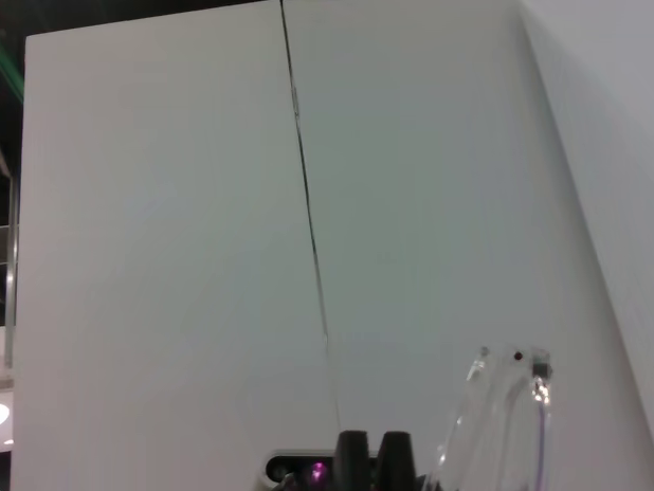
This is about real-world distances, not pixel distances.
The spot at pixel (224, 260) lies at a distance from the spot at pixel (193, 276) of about 4.6 cm.
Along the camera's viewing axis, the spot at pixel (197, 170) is 90.0 cm out.
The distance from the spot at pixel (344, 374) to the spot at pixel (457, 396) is 14.3 cm.
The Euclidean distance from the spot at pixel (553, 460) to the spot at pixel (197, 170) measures 59.7 cm.
